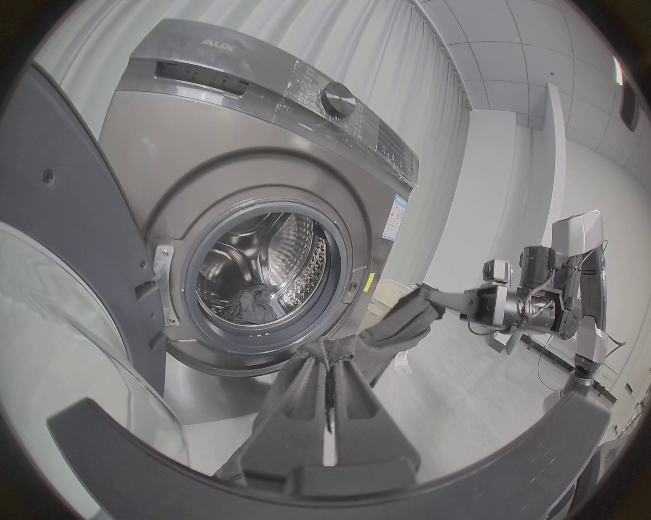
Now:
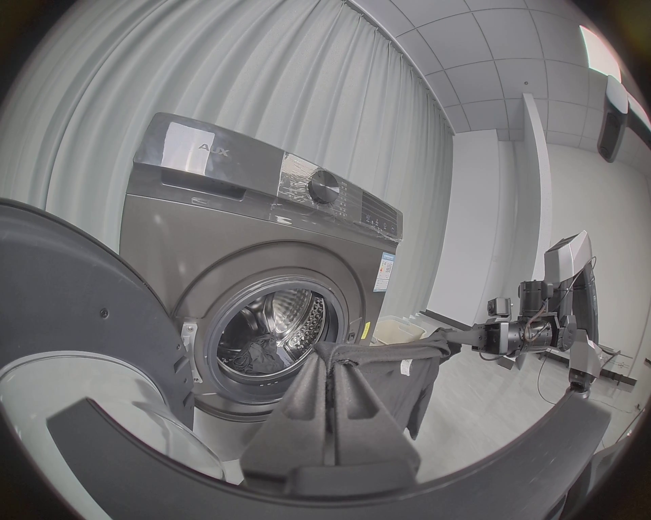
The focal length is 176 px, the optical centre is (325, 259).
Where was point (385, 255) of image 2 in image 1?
[397, 198]
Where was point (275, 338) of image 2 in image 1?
[269, 290]
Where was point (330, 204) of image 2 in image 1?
[345, 119]
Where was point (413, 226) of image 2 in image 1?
[421, 193]
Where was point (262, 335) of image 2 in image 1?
[256, 286]
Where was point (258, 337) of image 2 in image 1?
[251, 287]
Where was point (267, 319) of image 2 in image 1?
[261, 268]
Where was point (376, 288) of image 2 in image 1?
[385, 235]
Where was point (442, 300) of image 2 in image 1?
[439, 275]
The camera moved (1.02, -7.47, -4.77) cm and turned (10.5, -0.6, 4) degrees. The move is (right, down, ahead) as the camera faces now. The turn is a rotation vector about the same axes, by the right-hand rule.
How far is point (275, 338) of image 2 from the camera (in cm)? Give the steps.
In image 1: (269, 290)
Lens distortion: small
With the camera's turn undone = (269, 290) rotated by (-10.5, 0.6, -4) degrees = (272, 329)
Shift in y = 329 − 338 = -9 px, too small to triangulate
Estimated depth ≈ 63.0 cm
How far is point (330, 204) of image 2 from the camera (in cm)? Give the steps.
In image 1: (345, 119)
Lens distortion: too large to triangulate
Estimated depth ≈ 32.1 cm
